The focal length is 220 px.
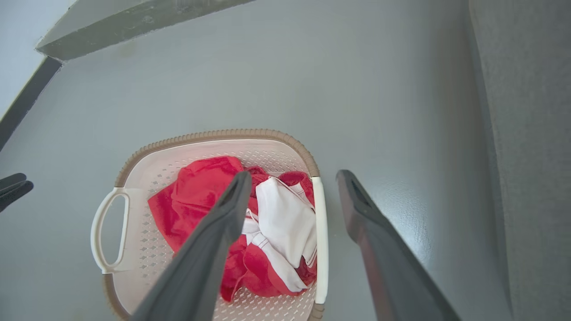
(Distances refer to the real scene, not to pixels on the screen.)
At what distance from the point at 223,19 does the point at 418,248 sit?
0.605 m

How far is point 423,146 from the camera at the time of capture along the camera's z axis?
0.316 m

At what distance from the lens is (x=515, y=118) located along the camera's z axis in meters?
0.182

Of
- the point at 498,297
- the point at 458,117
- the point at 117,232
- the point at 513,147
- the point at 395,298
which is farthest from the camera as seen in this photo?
the point at 117,232

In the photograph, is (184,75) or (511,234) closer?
(511,234)

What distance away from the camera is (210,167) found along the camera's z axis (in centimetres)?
32.9

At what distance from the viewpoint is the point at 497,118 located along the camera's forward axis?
0.211 metres

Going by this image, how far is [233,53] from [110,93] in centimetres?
38.6

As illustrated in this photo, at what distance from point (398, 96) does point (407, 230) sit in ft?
0.671

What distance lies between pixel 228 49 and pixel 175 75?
148 millimetres

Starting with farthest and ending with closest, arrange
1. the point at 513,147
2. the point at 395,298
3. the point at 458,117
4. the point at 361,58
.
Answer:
the point at 361,58 → the point at 458,117 → the point at 513,147 → the point at 395,298

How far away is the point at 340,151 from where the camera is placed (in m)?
0.352

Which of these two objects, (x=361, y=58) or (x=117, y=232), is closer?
(x=361, y=58)

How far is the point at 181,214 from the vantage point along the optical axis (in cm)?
31.3

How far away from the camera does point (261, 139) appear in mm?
261

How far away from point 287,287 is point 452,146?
0.299 meters

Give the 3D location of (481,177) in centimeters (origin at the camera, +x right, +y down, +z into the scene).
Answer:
(26.2, 2.4, 28.2)

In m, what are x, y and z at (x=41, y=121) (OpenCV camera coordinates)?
(-0.800, -0.126, 0.675)

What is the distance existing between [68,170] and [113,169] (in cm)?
18.1

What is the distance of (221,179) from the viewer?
31.3cm

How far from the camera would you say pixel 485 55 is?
0.762 ft

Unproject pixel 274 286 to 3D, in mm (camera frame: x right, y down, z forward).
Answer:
(-13, 167, 286)

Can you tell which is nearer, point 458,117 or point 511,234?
point 511,234
